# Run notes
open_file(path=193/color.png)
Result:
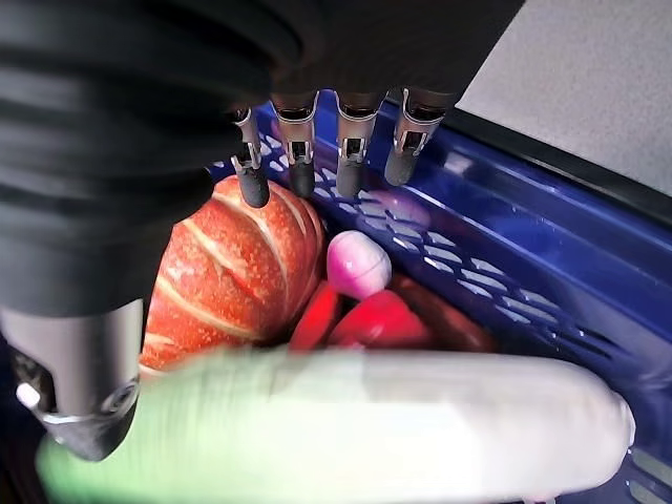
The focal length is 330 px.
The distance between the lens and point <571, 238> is 13.5 centimetres.
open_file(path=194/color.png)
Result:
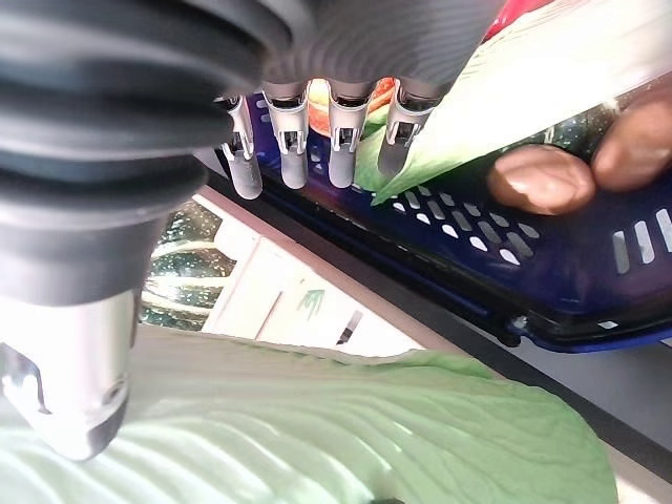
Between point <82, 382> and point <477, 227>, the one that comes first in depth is point <82, 382>.
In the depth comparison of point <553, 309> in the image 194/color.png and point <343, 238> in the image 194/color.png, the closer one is point <553, 309> in the image 194/color.png.
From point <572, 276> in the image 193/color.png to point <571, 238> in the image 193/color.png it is 1.8 centimetres.
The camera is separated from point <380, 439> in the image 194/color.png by 10.1 centimetres.
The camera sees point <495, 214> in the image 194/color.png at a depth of 31.4 centimetres.
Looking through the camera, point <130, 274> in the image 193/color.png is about 6.0 centimetres away.
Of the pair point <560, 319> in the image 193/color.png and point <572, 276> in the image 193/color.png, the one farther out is point <560, 319> in the image 193/color.png.
